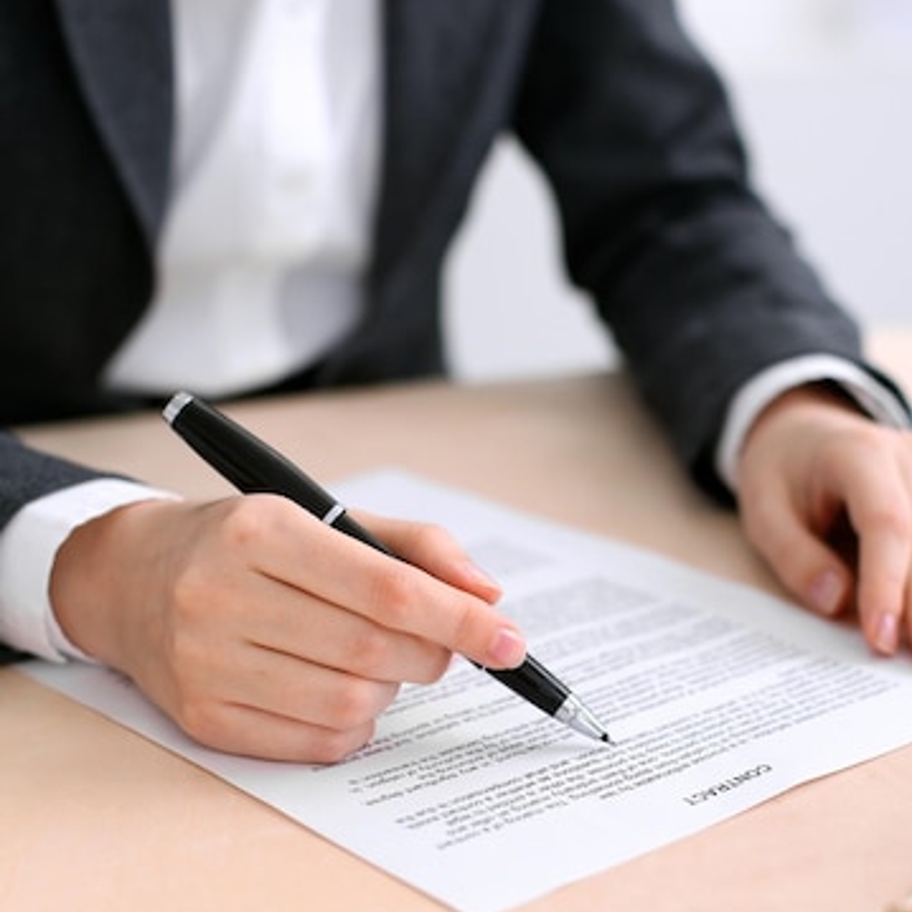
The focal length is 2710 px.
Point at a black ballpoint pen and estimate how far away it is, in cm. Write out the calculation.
Pixel: (331, 511)
Opposite edges: (174, 400), (605, 740)
Size in pixels = √((605 - 174)² + (740 - 400)²) = 549 px
Real size ≈ 15.7 cm
Distance = focal length · real size / size in pixels = 2710 · 15.7 / 549 = 77.5 cm
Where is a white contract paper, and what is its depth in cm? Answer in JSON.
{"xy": [633, 669], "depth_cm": 80.5}
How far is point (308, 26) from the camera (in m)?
1.09
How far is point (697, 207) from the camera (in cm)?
114.3
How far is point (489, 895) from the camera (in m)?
0.68
